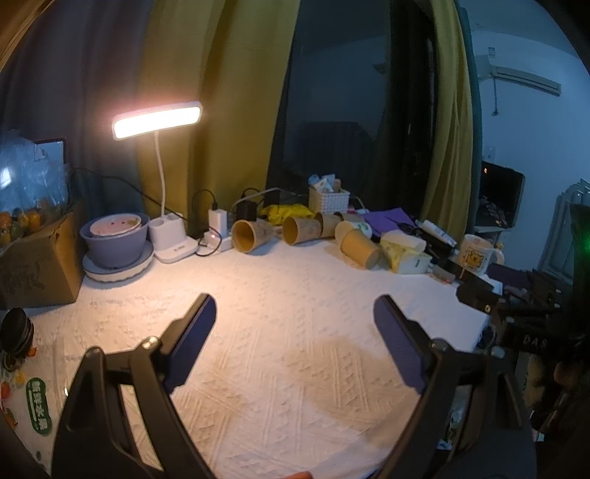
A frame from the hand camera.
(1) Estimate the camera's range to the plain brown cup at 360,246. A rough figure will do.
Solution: 48 cm
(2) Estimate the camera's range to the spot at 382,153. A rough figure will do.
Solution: 113 cm
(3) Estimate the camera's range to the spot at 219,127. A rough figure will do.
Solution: 46 cm
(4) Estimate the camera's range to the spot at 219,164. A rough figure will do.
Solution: 51 cm
